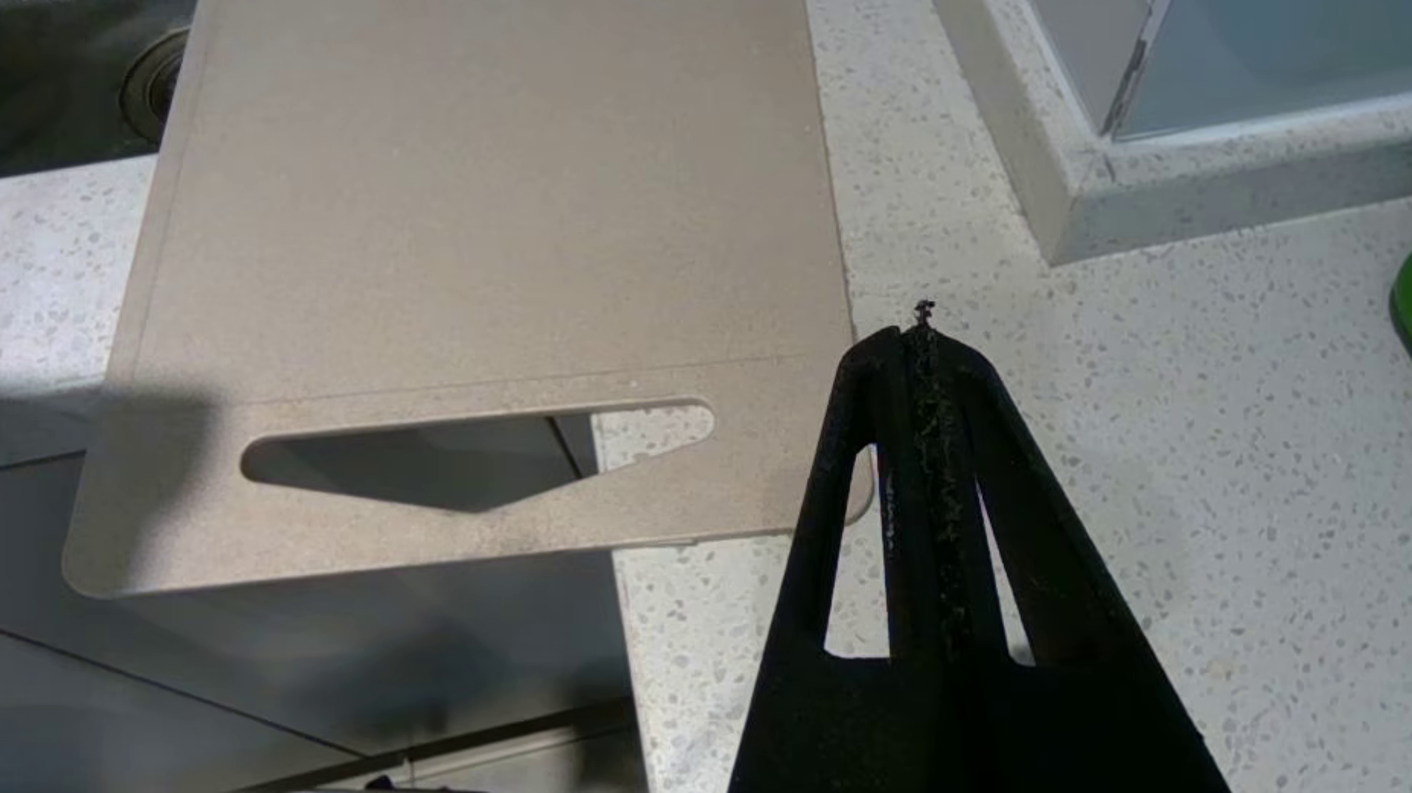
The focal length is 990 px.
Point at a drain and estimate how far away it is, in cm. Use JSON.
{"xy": [136, 113], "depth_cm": 64.5}
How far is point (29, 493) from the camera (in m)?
0.40
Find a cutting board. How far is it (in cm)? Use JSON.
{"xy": [494, 219], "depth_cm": 35.6}
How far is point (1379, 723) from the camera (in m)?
0.29
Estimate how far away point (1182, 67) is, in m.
0.30
